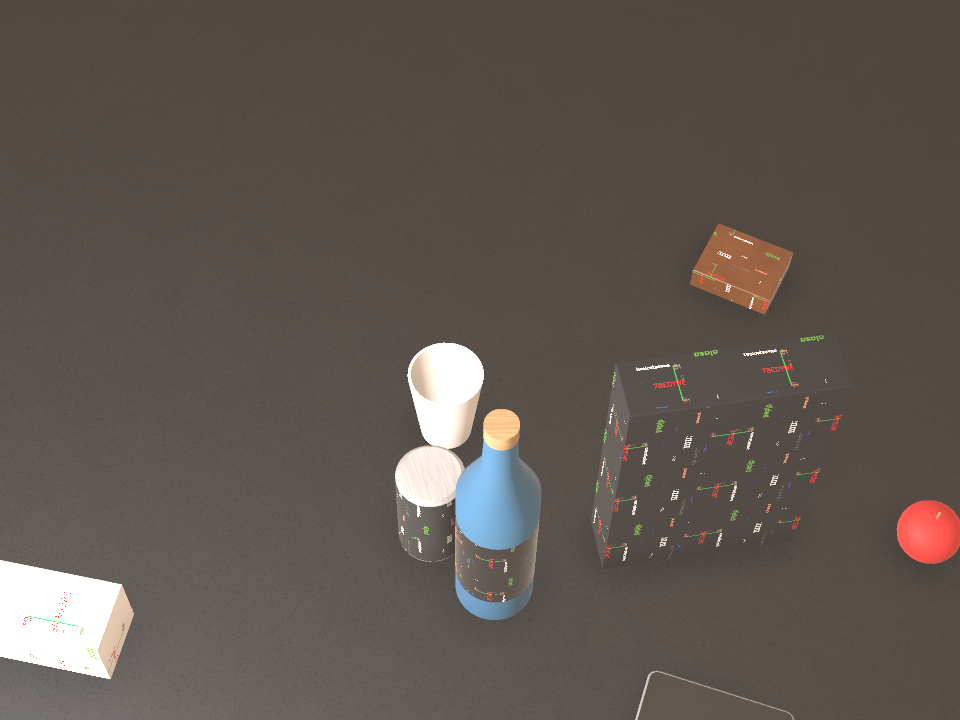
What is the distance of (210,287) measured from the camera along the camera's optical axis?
1703 mm

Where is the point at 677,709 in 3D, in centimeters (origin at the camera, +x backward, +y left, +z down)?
(-143.0, -18.4, 32.5)

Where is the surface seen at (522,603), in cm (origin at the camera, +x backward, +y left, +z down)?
(-148.1, -4.1, 23.5)

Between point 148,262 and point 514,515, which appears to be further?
point 148,262

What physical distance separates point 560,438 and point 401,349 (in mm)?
202

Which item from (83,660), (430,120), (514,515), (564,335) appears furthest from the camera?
(430,120)

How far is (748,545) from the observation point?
1530 mm

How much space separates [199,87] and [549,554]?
750mm

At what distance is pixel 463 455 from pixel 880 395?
45.0 cm

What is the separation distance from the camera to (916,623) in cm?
149.0

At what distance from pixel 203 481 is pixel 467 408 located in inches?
11.15

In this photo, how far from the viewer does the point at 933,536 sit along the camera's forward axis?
1.484 metres

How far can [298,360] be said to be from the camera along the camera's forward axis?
1.650 meters

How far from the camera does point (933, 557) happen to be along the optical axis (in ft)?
4.895

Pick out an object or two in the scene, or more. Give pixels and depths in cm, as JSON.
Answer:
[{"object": "bottle", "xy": [496, 524], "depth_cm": 132.8}, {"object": "box", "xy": [741, 268], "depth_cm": 169.3}]

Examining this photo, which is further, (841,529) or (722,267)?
(722,267)

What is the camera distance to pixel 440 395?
1.602m

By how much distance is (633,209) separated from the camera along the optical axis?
1773mm
